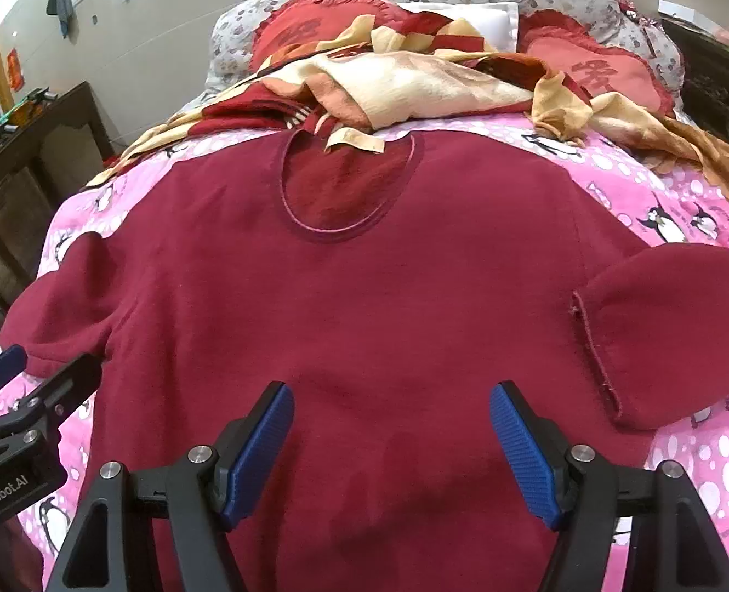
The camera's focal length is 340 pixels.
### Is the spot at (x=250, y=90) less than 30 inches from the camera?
Yes

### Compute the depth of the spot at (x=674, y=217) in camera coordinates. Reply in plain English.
Along the camera's viewing axis, the spot at (x=674, y=217) is 7.2 inches out.

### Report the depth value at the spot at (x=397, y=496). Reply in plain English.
Relative to the camera, the spot at (x=397, y=496) sits at a depth of 5.2 inches.

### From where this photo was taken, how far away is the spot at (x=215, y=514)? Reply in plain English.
The distance from the camera to the spot at (x=215, y=514) is 2.3 inches.

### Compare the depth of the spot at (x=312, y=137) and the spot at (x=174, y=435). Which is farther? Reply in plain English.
Given the spot at (x=312, y=137) and the spot at (x=174, y=435), the farther one from the lens is the spot at (x=312, y=137).

